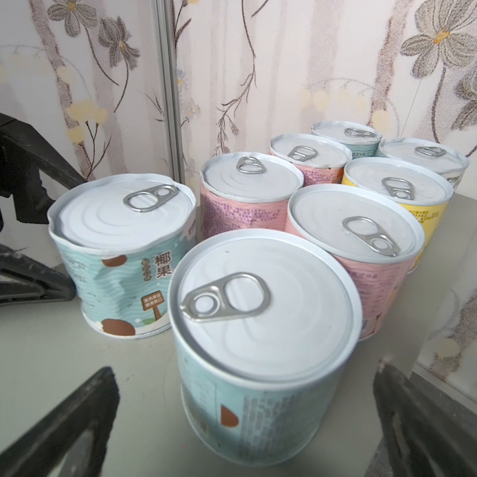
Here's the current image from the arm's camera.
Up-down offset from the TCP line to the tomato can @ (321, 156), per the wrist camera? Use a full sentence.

To line the gripper up with the tomato can @ (321, 156) in its own frame, it must move 3.5 centimetres up.

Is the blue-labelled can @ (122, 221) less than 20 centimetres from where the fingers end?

yes

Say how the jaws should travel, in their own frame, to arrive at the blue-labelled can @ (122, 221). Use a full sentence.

In the gripper's frame, the offset from the fingertips to the blue-labelled can @ (122, 221) is 6.2 centimetres left, 2.8 centimetres up and 6.6 centimetres forward.

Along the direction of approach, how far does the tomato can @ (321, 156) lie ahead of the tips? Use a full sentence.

The gripper's remaining advance to be level with the tomato can @ (321, 156) is 17.4 centimetres.

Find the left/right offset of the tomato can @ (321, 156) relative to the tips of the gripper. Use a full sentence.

The lateral move that lines the hand up with the tomato can @ (321, 156) is 6.9 centimetres right.

